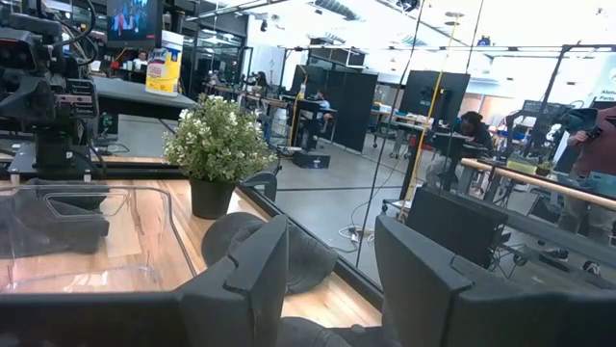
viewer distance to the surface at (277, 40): 200 inches
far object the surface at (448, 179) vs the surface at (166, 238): the surface at (448, 179)
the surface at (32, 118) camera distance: 17 inches
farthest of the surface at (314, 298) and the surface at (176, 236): the surface at (176, 236)
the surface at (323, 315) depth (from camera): 16 inches
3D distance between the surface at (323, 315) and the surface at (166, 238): 11 inches
